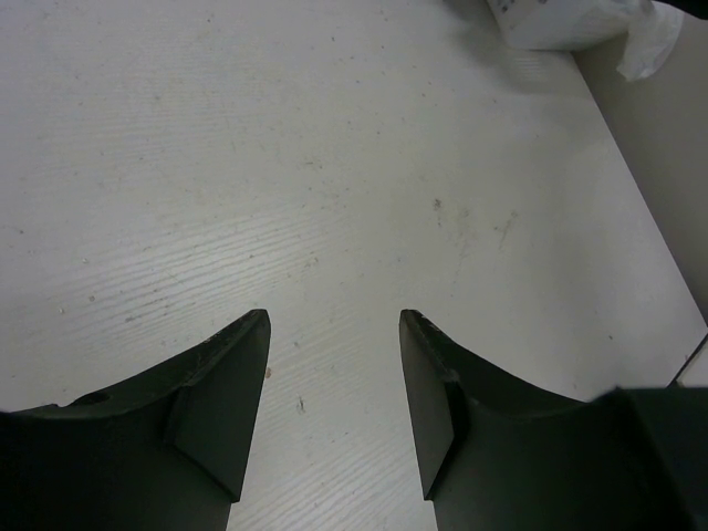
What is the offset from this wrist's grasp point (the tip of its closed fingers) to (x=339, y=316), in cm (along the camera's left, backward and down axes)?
(0.0, -13.1, 1.3)

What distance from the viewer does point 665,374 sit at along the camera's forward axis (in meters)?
0.474

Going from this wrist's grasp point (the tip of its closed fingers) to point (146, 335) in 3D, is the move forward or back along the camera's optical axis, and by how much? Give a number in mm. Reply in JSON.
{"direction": "forward", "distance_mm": 69}

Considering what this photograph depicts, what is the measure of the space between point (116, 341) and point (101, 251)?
47 mm

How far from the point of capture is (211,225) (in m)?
0.253

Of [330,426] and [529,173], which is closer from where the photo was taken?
[330,426]

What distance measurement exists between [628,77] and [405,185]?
43.3 cm

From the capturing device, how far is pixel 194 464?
82mm

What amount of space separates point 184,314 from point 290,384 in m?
0.072

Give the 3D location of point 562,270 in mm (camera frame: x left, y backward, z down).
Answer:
(-215, -425, -1)

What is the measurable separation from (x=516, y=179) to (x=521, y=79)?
14.7 cm

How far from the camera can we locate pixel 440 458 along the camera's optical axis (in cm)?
8.8

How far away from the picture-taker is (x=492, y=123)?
43.5 centimetres

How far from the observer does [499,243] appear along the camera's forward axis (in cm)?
38.6

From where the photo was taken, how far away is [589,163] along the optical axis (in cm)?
51.7

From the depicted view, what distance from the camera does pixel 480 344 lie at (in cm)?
34.0

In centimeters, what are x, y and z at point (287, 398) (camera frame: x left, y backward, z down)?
(3.4, -24.8, 7.3)

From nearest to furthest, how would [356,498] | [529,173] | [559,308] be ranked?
1. [356,498]
2. [559,308]
3. [529,173]

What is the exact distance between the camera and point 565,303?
1.358ft

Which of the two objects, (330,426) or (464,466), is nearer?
(464,466)

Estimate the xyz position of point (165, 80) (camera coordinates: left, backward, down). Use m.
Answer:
(0.111, -0.263, -0.118)

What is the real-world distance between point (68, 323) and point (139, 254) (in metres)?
0.048

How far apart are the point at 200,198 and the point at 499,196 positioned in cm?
27.8

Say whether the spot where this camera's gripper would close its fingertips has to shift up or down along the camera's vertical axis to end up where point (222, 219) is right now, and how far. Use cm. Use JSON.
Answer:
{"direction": "up", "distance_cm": 4.8}

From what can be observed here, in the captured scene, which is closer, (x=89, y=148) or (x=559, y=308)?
(x=89, y=148)

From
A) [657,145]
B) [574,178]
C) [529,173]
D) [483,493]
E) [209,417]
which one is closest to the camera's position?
[483,493]

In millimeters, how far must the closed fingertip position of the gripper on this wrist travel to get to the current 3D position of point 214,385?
61
